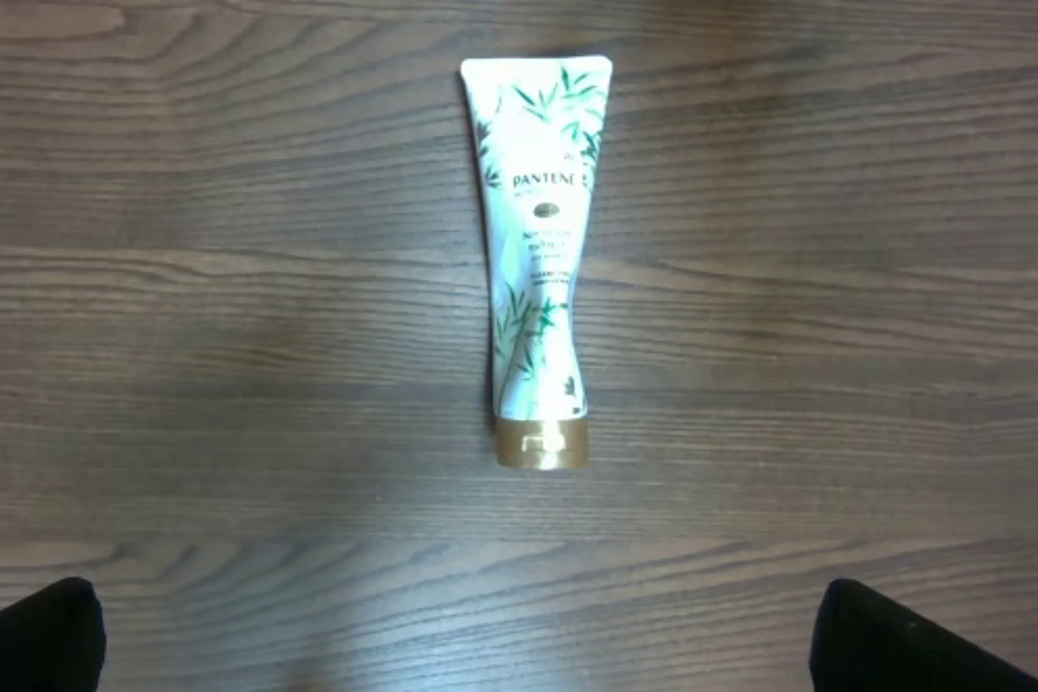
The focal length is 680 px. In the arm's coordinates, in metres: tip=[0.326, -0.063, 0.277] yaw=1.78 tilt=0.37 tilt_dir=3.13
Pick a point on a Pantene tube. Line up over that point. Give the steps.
Pantene tube: at (537, 97)
Going straight down, the gripper lands at: (397, 391)
Offset right in the image ≈ 0.069 m
Offset up in the image ≈ 0.154 m
Image right, in the arm's axes = (cos(yaw), sin(yaw)) = (cos(1.78), sin(1.78)) = (-0.208, 0.978)
Image up, in the arm's axes = (-sin(yaw), cos(yaw)) = (-0.978, -0.208)
Move = offset right * image right + offset up * image up = 0.069 * (-0.208, 0.978) + 0.154 * (-0.978, -0.208) = (-0.165, 0.035) m
New position = tip + move = (0.326, -0.063) + (-0.165, 0.035) = (0.161, -0.028) m
Length of the move = sqrt((-0.165)^2 + 0.035^2) = 0.169 m
Lined up before moving (within 0.02 m)? 0.169 >= 0.02, so no
